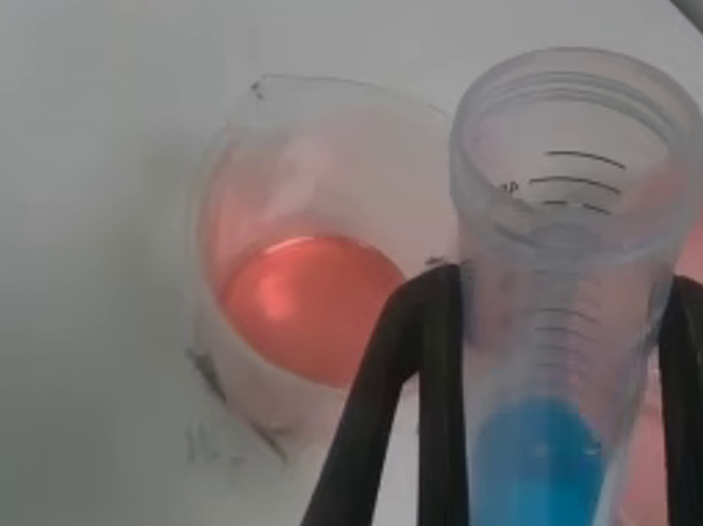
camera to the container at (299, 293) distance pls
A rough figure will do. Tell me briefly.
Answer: Maybe 31 centimeters.
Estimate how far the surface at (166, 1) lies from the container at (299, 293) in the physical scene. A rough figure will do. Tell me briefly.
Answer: Around 12 centimeters, point to point.
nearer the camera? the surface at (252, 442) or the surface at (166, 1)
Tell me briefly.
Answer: The surface at (252, 442), I think.
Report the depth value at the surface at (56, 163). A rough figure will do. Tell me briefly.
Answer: Roughly 32 centimeters.
